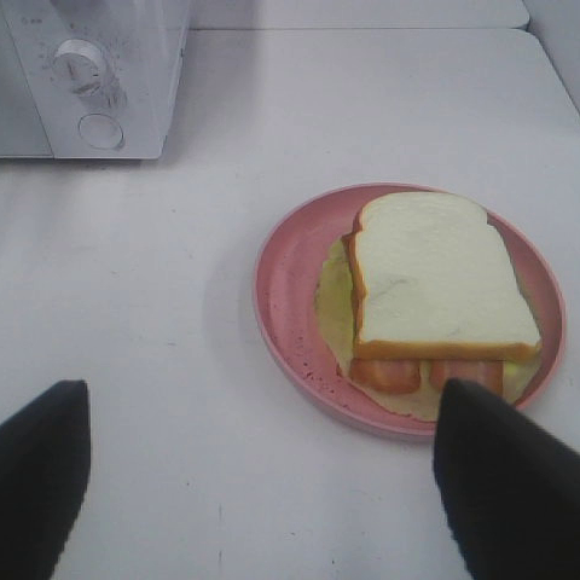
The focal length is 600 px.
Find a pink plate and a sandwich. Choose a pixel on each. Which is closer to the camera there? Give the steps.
Pink plate: at (293, 254), depth ≈ 46.1 cm
Sandwich: at (422, 305), depth ≈ 37.7 cm
Depths: 37.7 < 46.1
Answer: sandwich
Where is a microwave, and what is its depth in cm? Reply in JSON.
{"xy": [53, 79], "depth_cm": 46.2}
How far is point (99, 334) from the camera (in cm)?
42.9
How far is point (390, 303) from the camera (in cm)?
37.8
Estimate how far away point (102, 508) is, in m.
0.352
